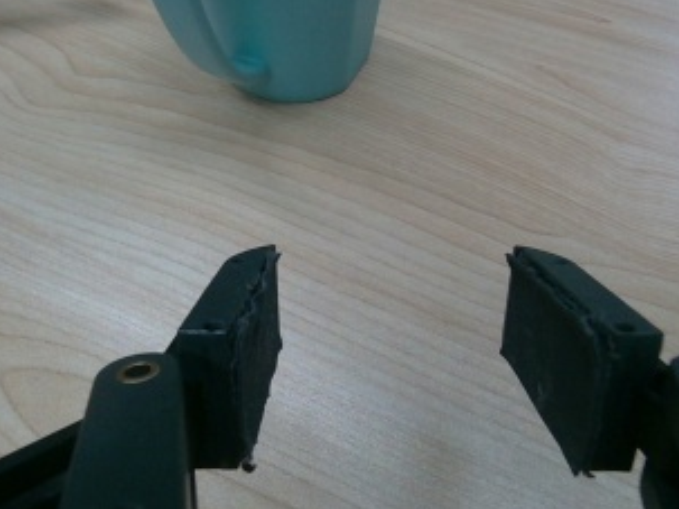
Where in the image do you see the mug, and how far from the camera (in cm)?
(270, 39), 18.4 cm

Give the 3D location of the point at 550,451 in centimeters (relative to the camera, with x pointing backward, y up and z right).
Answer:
(-13.6, -5.6, 5.9)

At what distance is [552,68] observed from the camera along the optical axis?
23.0 centimetres

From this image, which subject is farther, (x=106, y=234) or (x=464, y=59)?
(x=464, y=59)

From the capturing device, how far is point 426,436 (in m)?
0.14

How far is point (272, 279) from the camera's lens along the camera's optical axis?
0.306 ft

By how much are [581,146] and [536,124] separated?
0.069 feet

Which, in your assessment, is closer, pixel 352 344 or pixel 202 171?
pixel 352 344

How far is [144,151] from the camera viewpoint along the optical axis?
0.20 meters

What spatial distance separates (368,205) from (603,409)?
12.3 centimetres

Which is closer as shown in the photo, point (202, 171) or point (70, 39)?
point (202, 171)

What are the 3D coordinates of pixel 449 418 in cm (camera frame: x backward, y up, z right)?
(-14.1, -4.7, 3.2)

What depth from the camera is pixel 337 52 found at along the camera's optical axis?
19.6 centimetres

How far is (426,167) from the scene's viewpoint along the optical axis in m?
0.19

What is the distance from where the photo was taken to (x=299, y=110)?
21.1 cm

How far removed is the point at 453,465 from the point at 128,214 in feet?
0.46

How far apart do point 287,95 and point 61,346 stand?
5.03 inches

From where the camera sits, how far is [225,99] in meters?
0.21
